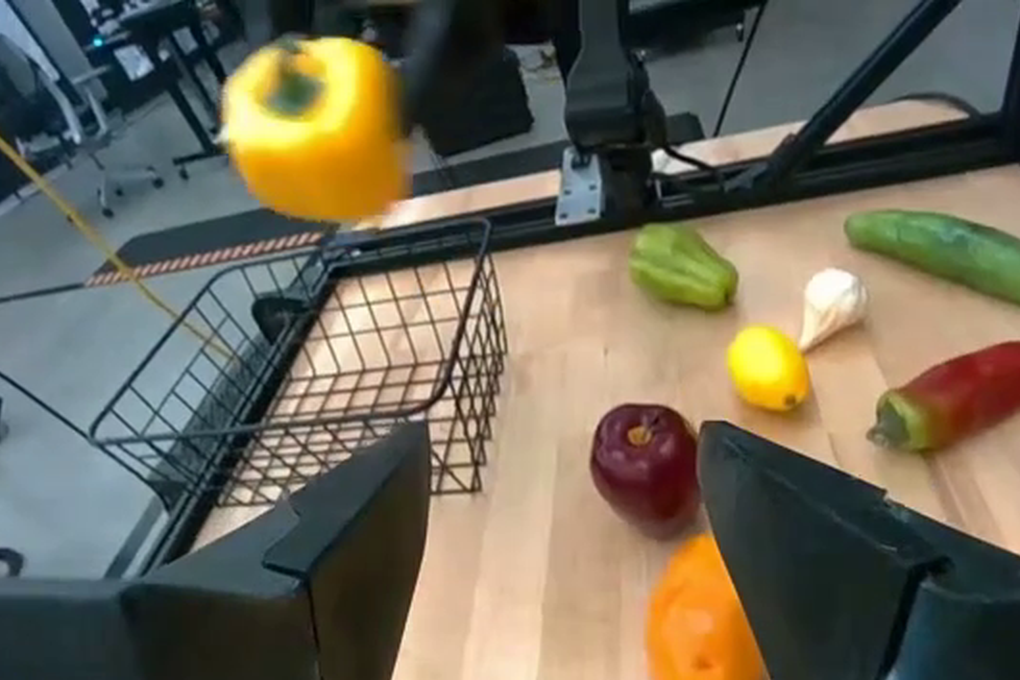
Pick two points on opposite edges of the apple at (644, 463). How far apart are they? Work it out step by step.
Actual size: about 7.5 cm
Edges: (644, 406), (644, 533)
Apparent size = 533 - 406 = 127 px
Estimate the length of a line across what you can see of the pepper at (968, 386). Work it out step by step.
Actual size: about 4.6 cm
Edges: (955, 357), (986, 427)
Apparent size = sqrt((986 - 955)^2 + (427 - 357)^2) = 77 px
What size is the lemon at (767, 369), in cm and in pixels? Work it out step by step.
Actual size: about 5.6 cm
Edges: (767, 327), (767, 408)
Apparent size = 408 - 327 = 81 px
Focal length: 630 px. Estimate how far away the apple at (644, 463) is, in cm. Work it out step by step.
Distance = focal length * actual size / apparent size = 630 * 7.5 / 127 = 37.2 cm
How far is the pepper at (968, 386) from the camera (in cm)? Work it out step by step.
Distance = focal length * actual size / apparent size = 630 * 4.6 / 77 = 37.6 cm
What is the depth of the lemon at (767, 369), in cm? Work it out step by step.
Distance = focal length * actual size / apparent size = 630 * 5.6 / 81 = 43.6 cm
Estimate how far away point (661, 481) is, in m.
0.349
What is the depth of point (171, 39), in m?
4.369
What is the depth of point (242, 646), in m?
0.048
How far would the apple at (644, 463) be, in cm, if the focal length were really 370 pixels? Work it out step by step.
Distance = focal length * actual size / apparent size = 370 * 7.5 / 127 = 21.9 cm
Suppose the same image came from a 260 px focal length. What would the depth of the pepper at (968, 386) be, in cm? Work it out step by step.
Distance = focal length * actual size / apparent size = 260 * 4.6 / 77 = 15.5 cm
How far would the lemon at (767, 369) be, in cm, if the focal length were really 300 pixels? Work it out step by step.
Distance = focal length * actual size / apparent size = 300 * 5.6 / 81 = 20.7 cm
